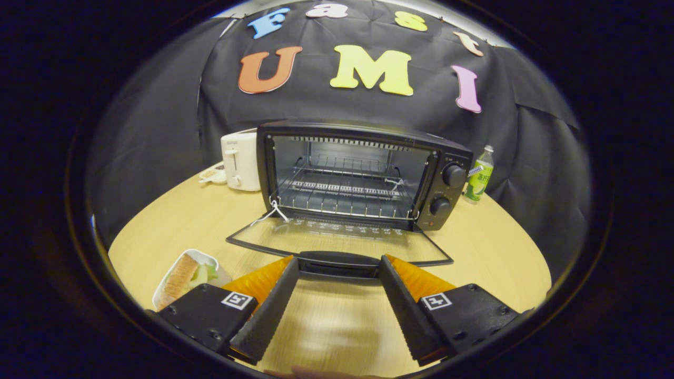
Along the viewing direction, how far away is the white pop-up toaster at pixel (240, 161) in centimeters? 33.4 centimetres
Depth reading at the small white dish at pixel (212, 175) in centimeters? 44.0 centimetres
Can you estimate how far the white pop-up toaster at pixel (240, 161) is from the small white dish at pixel (212, 175) in centimeters? 21.7 centimetres
Estimate how far from the lens the spot at (393, 76) is. I need it in centimeters. 52.6 centimetres
